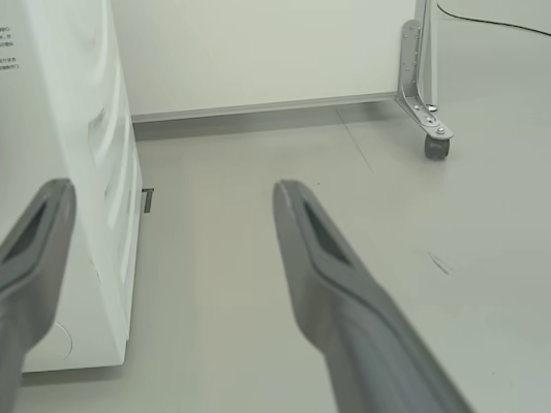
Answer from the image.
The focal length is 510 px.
The camera is separated from pixel [261, 143] by 103.0 cm.
Pixel [160, 92] lies at roughly 97.2 cm from the camera.
In the depth comparison of pixel [92, 108] and pixel [324, 236], the closer one is pixel [324, 236].
Seen from the camera, pixel [97, 306] lies at a depth of 52.2 cm.
Out of pixel [519, 341] and pixel [55, 77], closest to the camera is pixel [55, 77].
